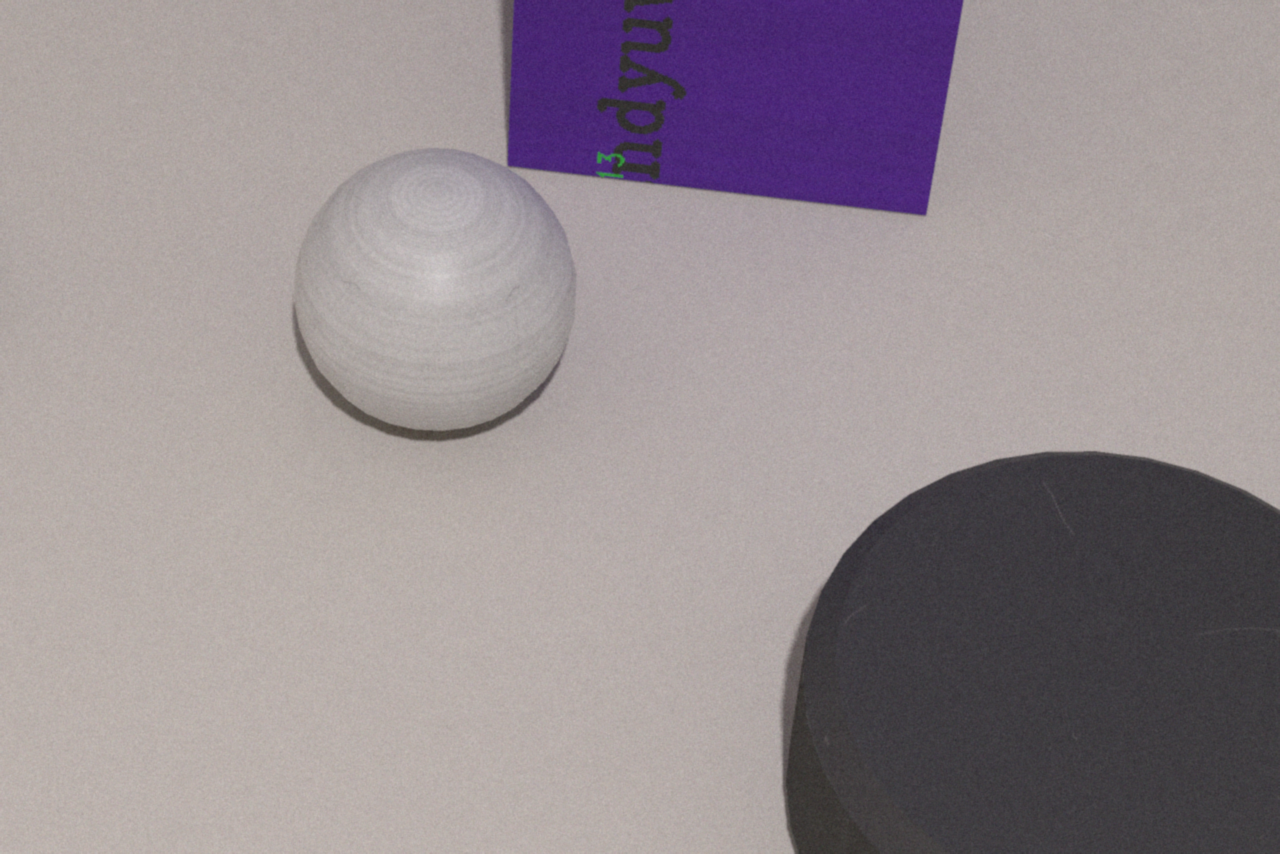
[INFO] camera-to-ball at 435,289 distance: 513 millimetres
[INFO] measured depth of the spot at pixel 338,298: 518 millimetres
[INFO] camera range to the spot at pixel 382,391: 522 millimetres
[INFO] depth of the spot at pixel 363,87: 592 millimetres
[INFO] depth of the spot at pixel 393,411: 526 millimetres
